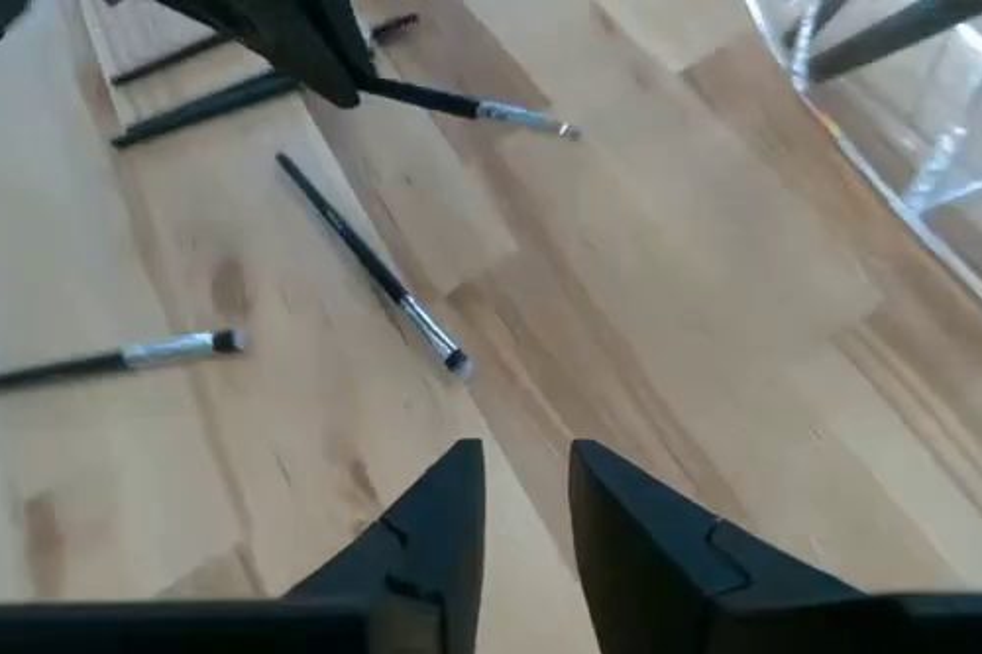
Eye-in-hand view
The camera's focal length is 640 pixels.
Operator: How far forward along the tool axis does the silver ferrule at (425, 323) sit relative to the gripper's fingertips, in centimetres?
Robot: about 12.6 centimetres
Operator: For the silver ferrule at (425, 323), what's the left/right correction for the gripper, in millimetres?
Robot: left: 30 millimetres
